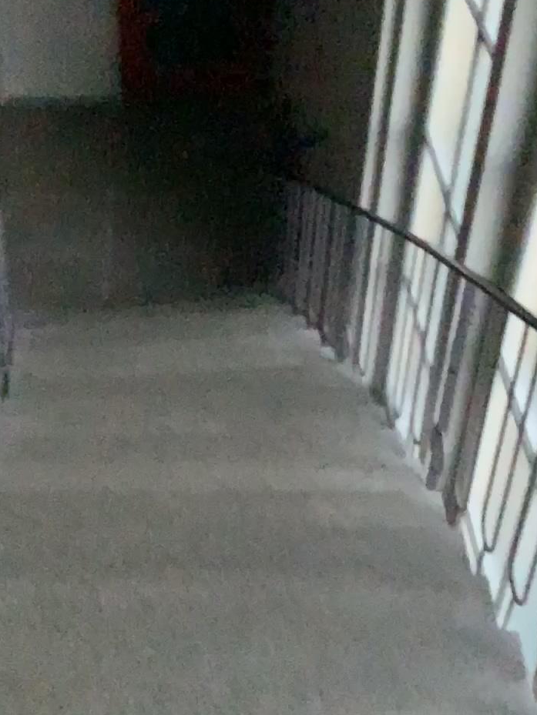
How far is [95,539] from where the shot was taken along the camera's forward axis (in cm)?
365

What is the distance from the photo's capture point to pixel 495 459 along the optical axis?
15.1ft

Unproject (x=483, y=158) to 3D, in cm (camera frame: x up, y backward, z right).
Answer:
(71, -448, 76)

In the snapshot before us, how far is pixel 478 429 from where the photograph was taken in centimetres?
478

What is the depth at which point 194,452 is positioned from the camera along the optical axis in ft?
14.8

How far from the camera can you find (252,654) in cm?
296

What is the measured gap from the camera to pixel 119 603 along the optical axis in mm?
3218

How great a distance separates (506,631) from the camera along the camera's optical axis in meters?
3.32

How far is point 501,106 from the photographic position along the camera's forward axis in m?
4.37

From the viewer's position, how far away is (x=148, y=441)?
4.62 m
